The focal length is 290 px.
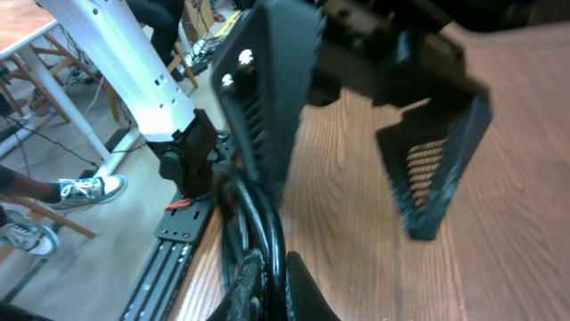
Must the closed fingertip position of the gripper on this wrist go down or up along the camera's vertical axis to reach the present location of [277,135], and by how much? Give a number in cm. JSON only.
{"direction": "up", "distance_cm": 4.3}

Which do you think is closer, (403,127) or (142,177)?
(403,127)

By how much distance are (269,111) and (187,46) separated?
3295 millimetres

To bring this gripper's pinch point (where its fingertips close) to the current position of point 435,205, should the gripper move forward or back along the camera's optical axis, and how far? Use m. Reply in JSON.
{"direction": "forward", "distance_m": 0.058}

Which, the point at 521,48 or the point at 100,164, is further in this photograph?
the point at 100,164

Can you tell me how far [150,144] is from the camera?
383mm

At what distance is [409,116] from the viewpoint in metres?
0.183

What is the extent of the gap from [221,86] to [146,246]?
4.774 feet

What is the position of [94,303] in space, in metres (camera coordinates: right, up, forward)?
(-0.785, -0.604, 1.198)

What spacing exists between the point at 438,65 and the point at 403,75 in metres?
0.015

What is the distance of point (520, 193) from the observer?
457 mm

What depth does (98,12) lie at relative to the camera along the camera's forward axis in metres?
0.278

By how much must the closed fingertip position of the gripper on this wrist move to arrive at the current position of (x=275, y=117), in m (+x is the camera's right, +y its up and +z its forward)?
(-0.002, 0.049, 0.005)

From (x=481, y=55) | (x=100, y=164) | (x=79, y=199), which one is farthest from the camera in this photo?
(x=100, y=164)

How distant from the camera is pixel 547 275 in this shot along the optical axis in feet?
1.213

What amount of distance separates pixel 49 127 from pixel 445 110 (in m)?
3.004

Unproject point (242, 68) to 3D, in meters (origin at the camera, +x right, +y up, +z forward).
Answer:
(-0.016, 0.037, 0.118)

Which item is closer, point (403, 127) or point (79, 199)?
point (403, 127)

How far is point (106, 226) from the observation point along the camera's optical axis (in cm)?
147.2

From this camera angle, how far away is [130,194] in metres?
1.609

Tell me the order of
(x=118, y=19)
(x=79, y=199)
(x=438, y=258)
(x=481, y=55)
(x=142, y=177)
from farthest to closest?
(x=142, y=177), (x=79, y=199), (x=481, y=55), (x=438, y=258), (x=118, y=19)

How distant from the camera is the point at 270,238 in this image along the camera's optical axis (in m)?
0.091

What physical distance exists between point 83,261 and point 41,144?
4.613ft

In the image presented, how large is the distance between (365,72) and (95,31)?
27.7cm

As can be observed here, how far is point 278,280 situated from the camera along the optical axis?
8.0 centimetres

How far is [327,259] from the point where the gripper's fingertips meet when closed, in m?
0.341

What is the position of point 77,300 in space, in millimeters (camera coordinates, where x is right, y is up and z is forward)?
(-864, -598, 1210)
